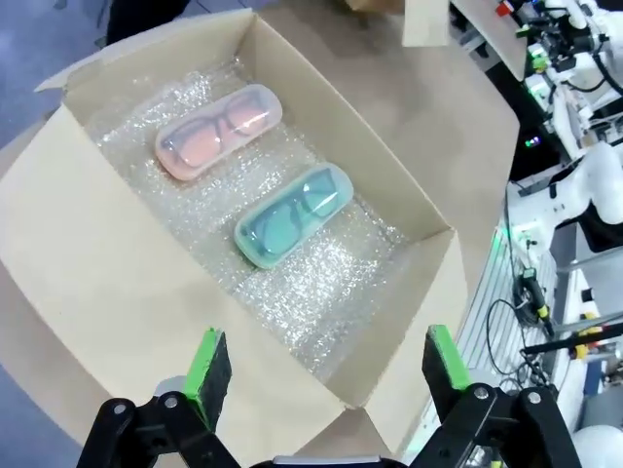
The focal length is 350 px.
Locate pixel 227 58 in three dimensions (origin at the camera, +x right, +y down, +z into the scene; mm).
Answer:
(-109, -235, 411)

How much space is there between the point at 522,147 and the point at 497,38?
77.6 cm

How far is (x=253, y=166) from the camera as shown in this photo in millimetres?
412

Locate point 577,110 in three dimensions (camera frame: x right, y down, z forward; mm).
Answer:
(2347, -1131, 2321)

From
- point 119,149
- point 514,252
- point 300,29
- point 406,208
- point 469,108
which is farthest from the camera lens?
point 514,252

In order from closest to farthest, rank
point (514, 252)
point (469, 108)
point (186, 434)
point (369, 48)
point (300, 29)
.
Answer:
point (186, 434) → point (300, 29) → point (369, 48) → point (469, 108) → point (514, 252)

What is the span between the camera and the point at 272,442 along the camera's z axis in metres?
0.236

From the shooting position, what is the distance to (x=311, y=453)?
1.120 feet

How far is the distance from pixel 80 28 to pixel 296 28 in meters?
1.416

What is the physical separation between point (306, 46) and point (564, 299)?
3.958 feet

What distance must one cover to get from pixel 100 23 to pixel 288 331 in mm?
1744

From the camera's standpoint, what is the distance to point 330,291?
0.416 meters

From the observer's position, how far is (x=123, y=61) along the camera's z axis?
0.252 metres

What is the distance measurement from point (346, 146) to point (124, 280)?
1.001 feet

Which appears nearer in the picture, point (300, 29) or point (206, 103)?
point (206, 103)

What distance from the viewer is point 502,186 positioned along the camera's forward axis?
717mm

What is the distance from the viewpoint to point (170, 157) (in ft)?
1.123

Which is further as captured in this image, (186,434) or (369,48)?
(369,48)

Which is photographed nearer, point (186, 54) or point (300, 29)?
point (186, 54)

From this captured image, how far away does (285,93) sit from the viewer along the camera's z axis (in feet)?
1.367

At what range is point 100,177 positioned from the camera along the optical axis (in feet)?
0.744

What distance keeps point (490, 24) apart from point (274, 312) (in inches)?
86.27

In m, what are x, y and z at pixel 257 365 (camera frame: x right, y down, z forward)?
(-0.040, 0.093, 0.249)
